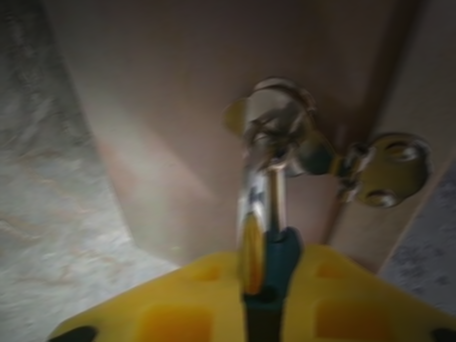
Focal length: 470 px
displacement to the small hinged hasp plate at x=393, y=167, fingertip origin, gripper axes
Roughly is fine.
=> 2 centimetres right, 3 centimetres up, 0 centimetres back
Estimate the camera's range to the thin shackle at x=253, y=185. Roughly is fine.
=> ~8 centimetres
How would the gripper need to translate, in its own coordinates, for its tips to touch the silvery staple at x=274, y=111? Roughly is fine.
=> 0 centimetres right, 4 centimetres up, 0 centimetres forward
